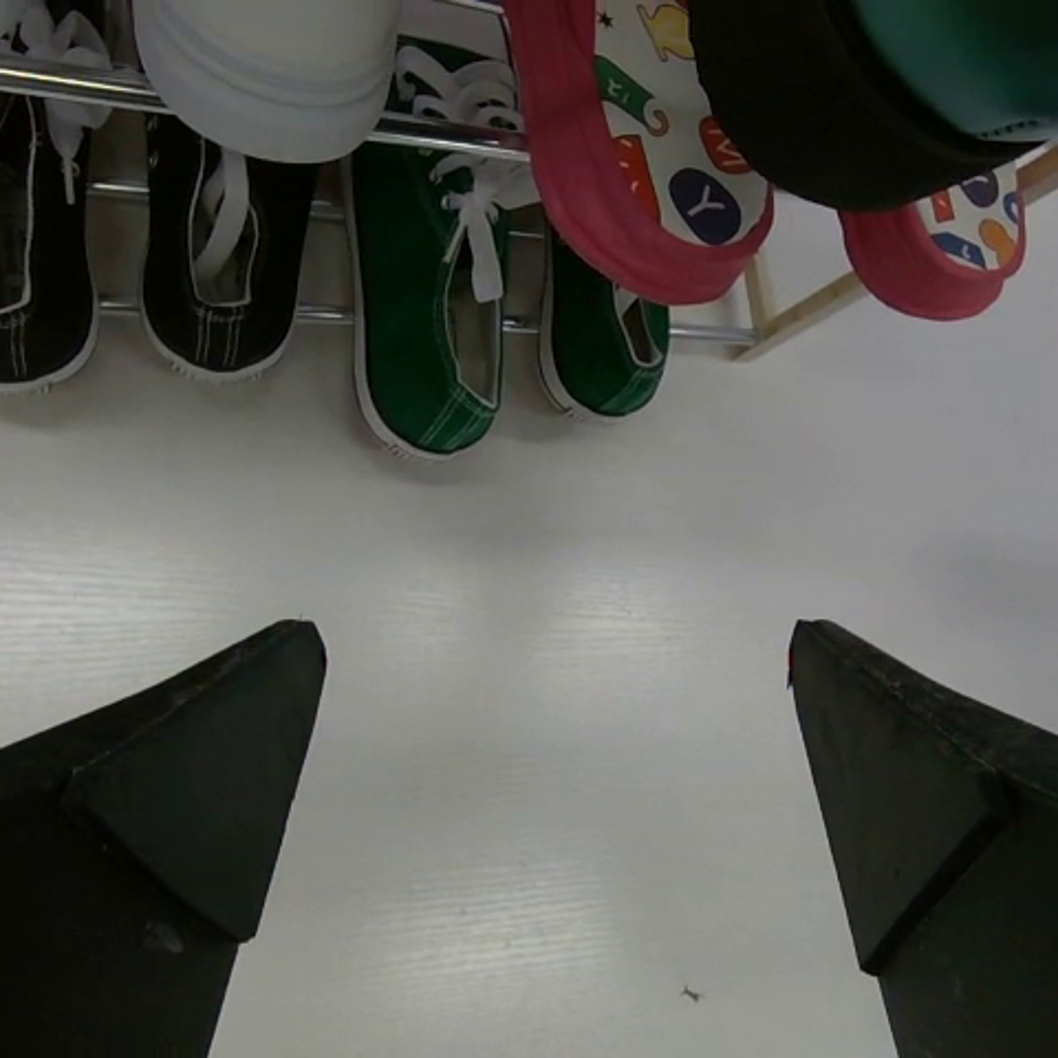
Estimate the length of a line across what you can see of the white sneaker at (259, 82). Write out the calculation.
Physical span ≈ 6.5 cm
Edge pixels: (150, 82), (389, 82)
Span in pixels = 389 - 150 = 239 px
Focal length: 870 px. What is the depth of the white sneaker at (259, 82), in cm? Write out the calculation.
Distance from the camera = focal length × physical span / span in pixels = 870 × 6.5 / 239 = 23.7 cm
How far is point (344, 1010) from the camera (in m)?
0.406
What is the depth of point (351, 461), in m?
0.448
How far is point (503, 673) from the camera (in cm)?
46.6
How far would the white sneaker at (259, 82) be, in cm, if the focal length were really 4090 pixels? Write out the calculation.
Distance from the camera = focal length × physical span / span in pixels = 4090 × 6.5 / 239 = 111.2 cm
